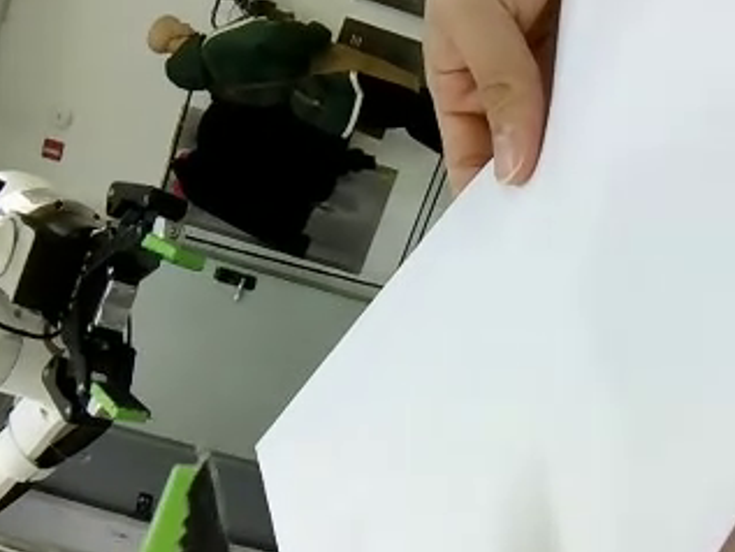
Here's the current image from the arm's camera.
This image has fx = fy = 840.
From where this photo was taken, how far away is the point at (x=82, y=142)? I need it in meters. 4.173
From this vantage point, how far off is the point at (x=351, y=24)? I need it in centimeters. 391.5
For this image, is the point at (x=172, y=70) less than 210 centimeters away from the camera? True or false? False
